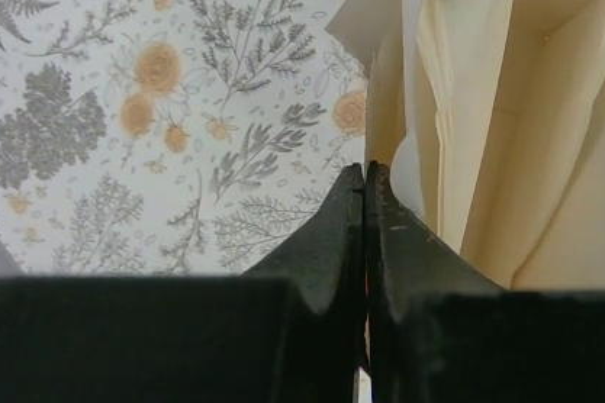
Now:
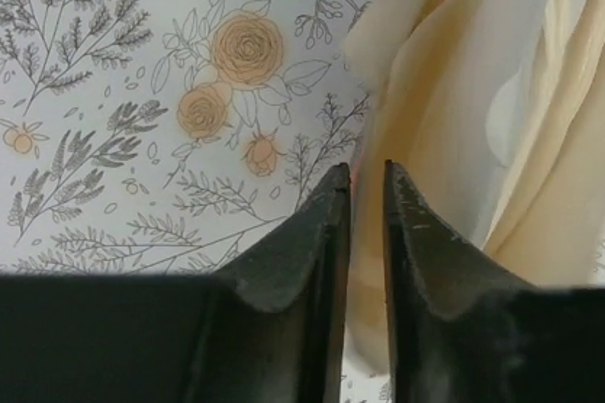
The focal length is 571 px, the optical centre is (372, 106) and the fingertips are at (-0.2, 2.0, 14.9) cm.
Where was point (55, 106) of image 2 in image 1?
[243, 105]
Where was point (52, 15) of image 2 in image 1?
[242, 36]
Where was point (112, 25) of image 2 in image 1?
[286, 45]
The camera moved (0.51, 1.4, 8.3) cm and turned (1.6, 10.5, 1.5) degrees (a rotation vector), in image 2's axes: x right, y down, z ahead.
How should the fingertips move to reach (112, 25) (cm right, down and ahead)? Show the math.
Match in image 1: (286, 45)
Lens distortion: small
Without the rotation = (286, 45) rotated by (-1.6, -10.5, -1.5) degrees = (174, 62)
Parallax in x = 174 − 112 = 62 px
Pixels from centre = 174 − 372 = -198 px
Depth = (focal length × move right − pixels from centre × move ahead) ÷ parallax = (571 × 0.51 − (-198) × 8.3) ÷ 62 = (291.21 − (-1643.4)) ÷ 62 = 1934.61 ÷ 62 = 31.2 cm
Right of the camera = (x − centre x) × depth ÷ focal length = (112 − 372) × 31.2 ÷ 571 = -14.2 cm
Down from the camera = (y − centre y) × depth ÷ focal length = (25 − 106) × 31.2 ÷ 571 = -4.4 cm
Offset = (right, down, depth) − fingertips = (-14.2, -4.4, 31.2) − (-0.2, 2.0, 14.9) = (-14.0, -6.4, 16.3) cm
Is that point where the fingertips would close? no
